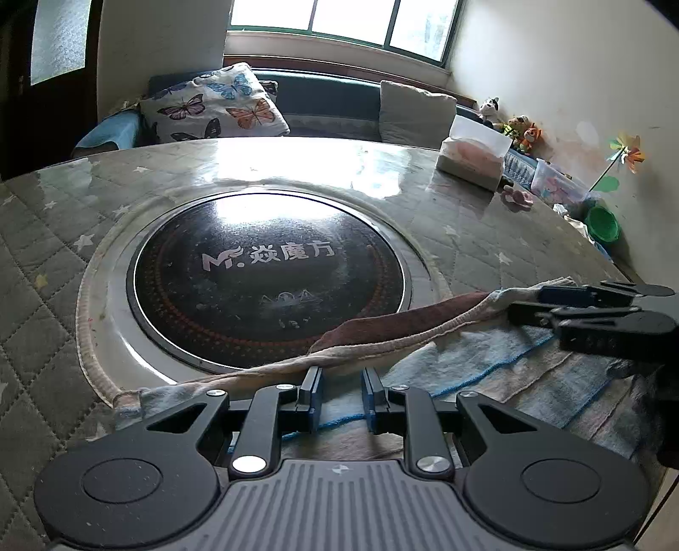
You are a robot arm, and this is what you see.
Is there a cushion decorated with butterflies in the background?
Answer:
Yes, there is.
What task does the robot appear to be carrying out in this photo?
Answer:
The robot appears to be handling or folding a piece of fabric on a table.
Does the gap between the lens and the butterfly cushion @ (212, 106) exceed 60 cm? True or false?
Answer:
true
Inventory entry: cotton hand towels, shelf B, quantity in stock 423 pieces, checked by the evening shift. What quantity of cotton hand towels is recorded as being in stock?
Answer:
423 pieces
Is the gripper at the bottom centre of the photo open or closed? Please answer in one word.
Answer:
Open
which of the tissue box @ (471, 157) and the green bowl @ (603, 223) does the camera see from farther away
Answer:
the green bowl
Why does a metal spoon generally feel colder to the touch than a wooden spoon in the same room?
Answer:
Metal conducts heat away from the hand more quickly than wood does.
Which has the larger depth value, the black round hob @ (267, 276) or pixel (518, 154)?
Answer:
pixel (518, 154)
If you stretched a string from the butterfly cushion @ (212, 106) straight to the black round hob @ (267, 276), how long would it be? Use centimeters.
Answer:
135.2 cm
